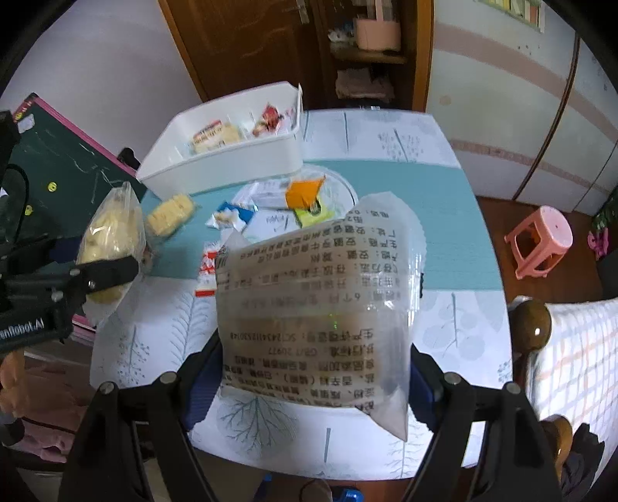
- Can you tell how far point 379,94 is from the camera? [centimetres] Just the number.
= 86.5
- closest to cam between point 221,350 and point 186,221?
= point 221,350
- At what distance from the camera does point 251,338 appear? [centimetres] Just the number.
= 8.7
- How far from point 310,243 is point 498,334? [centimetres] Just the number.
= 27.6
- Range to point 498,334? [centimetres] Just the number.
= 21.0
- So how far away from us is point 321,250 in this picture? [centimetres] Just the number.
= 8.1
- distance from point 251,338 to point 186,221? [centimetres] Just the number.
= 34.9
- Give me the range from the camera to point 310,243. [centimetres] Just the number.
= 8.4
